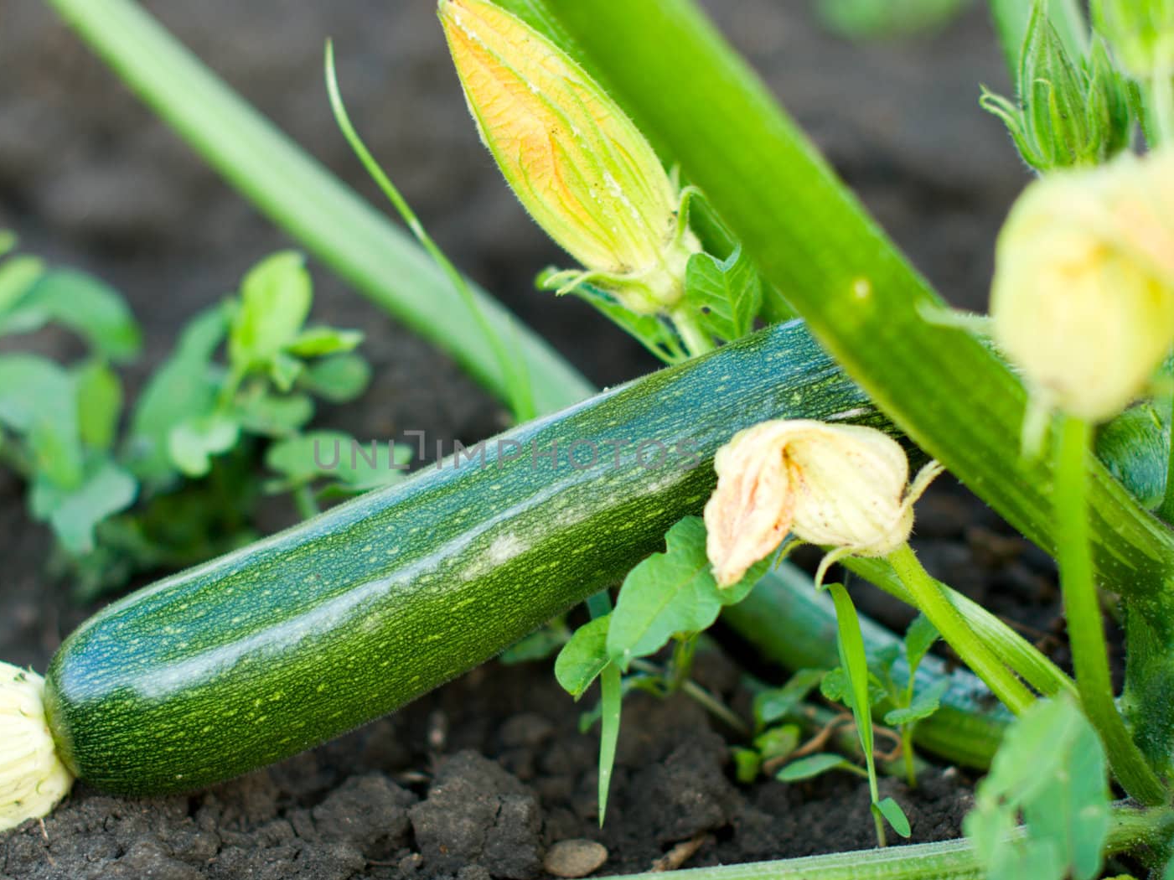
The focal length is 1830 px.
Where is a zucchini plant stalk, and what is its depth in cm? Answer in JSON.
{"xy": [1090, 614], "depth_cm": 34.2}
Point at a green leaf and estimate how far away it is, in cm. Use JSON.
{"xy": [175, 397], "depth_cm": 52.9}
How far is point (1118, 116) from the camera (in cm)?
39.6
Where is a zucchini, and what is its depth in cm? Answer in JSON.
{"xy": [414, 578], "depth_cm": 41.2}
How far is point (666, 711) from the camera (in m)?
0.469
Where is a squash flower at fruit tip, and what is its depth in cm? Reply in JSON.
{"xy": [809, 494], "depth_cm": 37.1}
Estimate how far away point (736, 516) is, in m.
0.371
